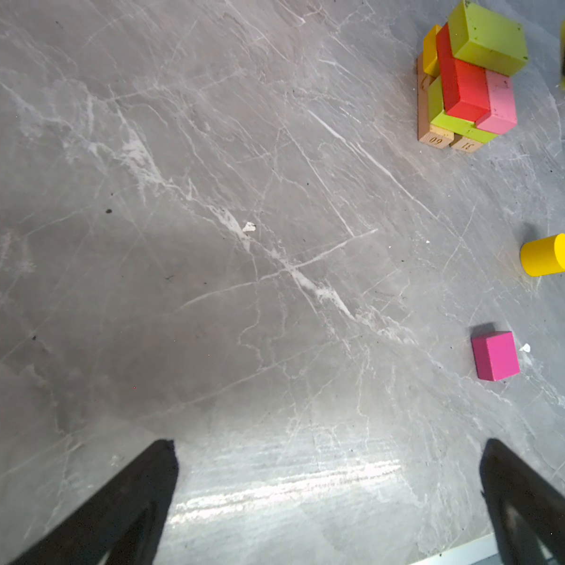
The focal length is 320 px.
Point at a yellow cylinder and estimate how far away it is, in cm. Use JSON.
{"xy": [548, 255], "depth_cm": 26.5}
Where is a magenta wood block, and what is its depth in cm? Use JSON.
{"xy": [498, 120], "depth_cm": 23.7}
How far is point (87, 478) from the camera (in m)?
0.14
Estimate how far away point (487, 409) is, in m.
0.25
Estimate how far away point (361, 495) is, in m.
0.20
